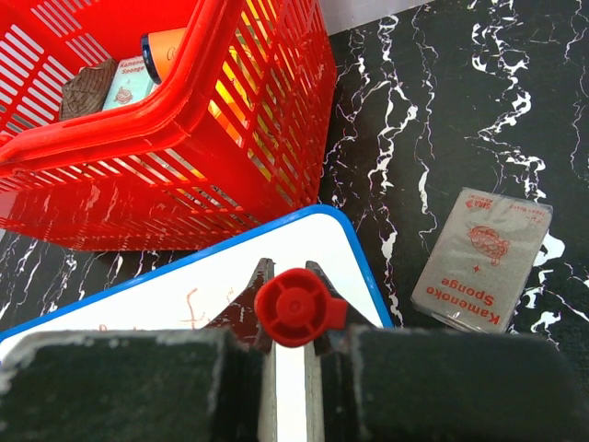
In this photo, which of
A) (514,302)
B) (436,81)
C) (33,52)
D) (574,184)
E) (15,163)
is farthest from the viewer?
(33,52)

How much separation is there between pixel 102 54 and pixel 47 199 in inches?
12.46

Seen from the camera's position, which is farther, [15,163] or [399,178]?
[399,178]

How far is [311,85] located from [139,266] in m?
0.321

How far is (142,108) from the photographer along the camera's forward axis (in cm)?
16.5

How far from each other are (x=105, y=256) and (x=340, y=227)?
0.432 m

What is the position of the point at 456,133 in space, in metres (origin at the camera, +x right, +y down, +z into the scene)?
(0.164, -0.094, 0.370)

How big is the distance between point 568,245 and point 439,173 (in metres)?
0.125

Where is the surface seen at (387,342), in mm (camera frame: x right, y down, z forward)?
(9, 12, 38)

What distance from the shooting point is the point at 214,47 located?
0.188 m

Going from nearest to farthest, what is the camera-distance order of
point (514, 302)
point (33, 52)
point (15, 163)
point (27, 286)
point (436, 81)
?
point (15, 163) → point (514, 302) → point (436, 81) → point (33, 52) → point (27, 286)

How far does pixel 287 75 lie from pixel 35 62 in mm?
420

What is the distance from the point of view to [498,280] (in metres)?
0.269

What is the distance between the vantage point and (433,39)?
1.456 ft

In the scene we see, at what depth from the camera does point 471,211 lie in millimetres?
299

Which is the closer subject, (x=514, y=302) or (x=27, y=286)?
(x=514, y=302)

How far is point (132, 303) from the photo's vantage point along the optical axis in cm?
25.5

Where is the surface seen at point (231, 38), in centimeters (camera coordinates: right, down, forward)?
(-3.8, -10.6, 20.4)

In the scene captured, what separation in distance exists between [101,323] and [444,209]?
30.6 cm

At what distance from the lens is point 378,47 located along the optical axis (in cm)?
47.6

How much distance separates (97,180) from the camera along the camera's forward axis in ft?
0.865

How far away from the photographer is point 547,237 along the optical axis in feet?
0.962

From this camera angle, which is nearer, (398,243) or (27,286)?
(398,243)
